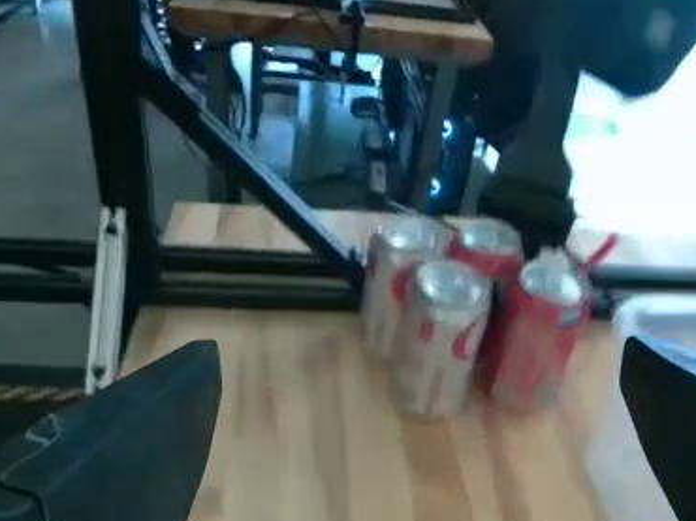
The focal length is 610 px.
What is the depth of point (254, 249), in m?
0.66
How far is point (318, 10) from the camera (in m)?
1.38
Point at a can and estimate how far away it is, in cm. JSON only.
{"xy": [446, 309], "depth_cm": 44.4}
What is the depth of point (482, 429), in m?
0.51
